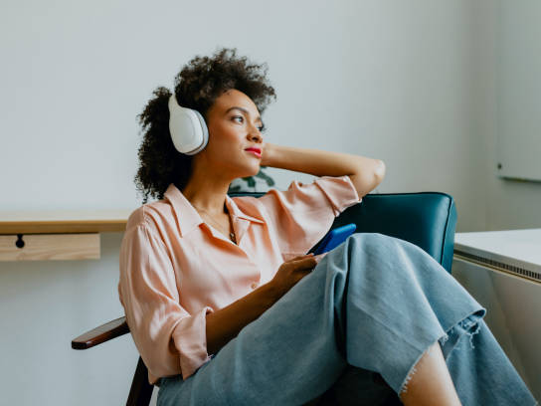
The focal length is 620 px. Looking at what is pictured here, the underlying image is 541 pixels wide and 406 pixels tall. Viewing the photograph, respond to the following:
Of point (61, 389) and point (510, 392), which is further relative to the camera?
point (61, 389)

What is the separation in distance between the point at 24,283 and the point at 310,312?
4.91 feet

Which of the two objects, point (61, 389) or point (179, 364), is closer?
point (179, 364)

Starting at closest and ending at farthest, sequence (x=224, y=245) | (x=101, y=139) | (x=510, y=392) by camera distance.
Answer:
(x=510, y=392)
(x=224, y=245)
(x=101, y=139)

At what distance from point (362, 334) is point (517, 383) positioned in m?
0.33

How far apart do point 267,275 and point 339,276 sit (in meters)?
0.46

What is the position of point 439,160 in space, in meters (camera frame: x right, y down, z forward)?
(0.68, -0.17, 2.49)

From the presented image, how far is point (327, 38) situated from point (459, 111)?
621 mm

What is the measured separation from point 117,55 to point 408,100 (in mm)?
1108

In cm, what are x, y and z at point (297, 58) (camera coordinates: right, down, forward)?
(10, -54, 231)

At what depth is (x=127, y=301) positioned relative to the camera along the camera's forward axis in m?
1.23

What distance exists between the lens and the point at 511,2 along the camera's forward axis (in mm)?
2322

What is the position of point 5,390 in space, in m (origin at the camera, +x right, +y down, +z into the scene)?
(-0.93, 0.66, 2.20)

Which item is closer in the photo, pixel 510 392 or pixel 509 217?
pixel 510 392

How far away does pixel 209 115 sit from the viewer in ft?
4.69

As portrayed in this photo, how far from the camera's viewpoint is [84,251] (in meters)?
1.92

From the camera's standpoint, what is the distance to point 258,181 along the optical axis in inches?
88.4

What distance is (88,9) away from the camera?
215cm

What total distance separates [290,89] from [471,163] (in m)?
0.82

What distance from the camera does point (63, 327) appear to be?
2.23 m

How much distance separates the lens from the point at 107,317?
2258 millimetres

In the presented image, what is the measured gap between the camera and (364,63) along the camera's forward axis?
237 cm

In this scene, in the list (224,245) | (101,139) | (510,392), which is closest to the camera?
(510,392)
